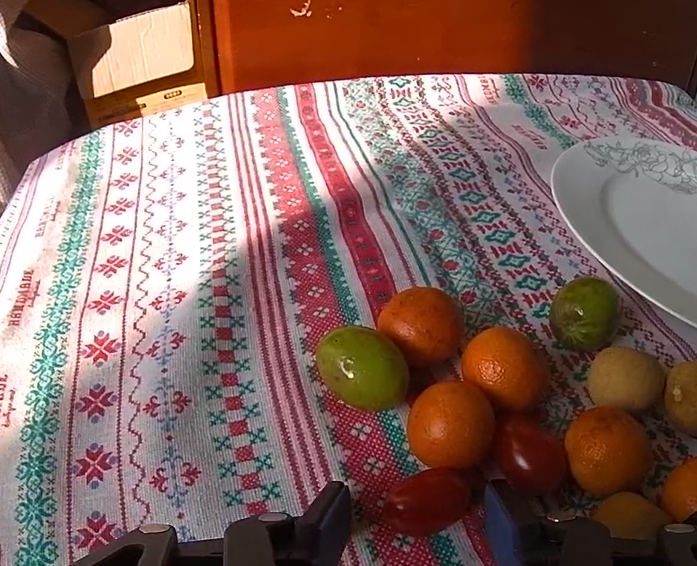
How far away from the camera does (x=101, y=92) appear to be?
47.0cm

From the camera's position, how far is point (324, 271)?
0.808 ft

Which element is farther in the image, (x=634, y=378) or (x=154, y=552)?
(x=634, y=378)

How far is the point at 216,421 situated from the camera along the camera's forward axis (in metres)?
0.187

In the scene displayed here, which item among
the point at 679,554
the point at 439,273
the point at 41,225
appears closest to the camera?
the point at 679,554

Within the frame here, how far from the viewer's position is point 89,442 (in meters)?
0.181

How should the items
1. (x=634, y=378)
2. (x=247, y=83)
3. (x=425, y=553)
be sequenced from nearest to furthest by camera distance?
1. (x=425, y=553)
2. (x=634, y=378)
3. (x=247, y=83)

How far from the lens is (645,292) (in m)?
0.208

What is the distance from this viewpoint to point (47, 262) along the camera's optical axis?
0.261 meters

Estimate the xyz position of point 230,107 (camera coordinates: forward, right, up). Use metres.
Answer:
(0.356, -0.082, 0.122)

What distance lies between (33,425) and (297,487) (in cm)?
11.2

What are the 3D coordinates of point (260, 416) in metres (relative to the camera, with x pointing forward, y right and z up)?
(0.189, -0.032, -0.047)

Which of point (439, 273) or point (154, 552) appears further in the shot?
point (439, 273)

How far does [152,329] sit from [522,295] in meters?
0.161

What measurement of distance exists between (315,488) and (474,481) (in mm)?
52

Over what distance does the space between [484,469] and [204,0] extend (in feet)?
1.169

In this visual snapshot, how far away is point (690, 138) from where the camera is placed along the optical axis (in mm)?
364

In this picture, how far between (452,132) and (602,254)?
0.485ft

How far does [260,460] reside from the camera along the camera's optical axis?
0.176 metres

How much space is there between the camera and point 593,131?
363 millimetres

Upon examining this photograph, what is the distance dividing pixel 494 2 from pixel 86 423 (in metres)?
0.386

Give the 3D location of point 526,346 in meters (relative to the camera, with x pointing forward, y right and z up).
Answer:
(0.175, 0.060, -0.021)

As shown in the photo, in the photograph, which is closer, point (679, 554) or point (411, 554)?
point (679, 554)
